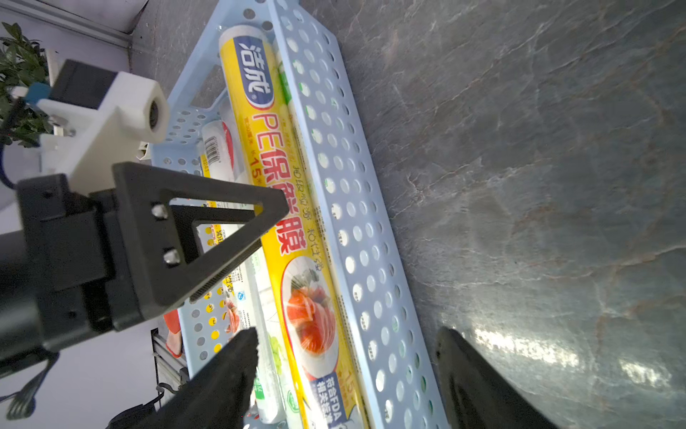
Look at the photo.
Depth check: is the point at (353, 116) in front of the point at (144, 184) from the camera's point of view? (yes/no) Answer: No
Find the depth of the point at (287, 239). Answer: ~15.5 cm
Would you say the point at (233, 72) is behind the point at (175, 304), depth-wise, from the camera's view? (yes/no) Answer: Yes
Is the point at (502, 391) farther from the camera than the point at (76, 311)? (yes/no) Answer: No
